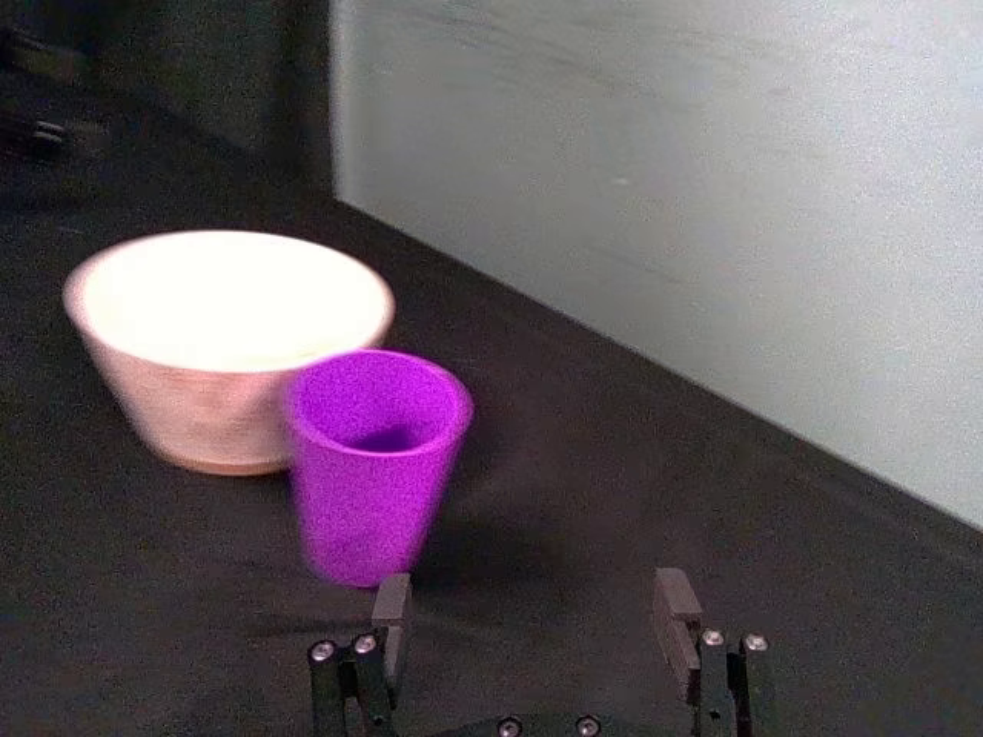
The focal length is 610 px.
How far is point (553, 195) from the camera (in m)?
0.801
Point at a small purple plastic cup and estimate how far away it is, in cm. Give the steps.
Pixel: (377, 418)
Endpoints: (317, 573), (399, 353)
Size in pixels = √((399 − 317)² + (573 − 353)²) = 235 px
True size ≈ 9.7 cm
Distance from the camera = focal length × true size ÷ size in pixels = 610 × 9.7 ÷ 235 = 25.2 cm
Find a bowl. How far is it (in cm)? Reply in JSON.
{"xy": [200, 323], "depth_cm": 33.0}
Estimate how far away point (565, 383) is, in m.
0.413
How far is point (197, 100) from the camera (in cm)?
86.7
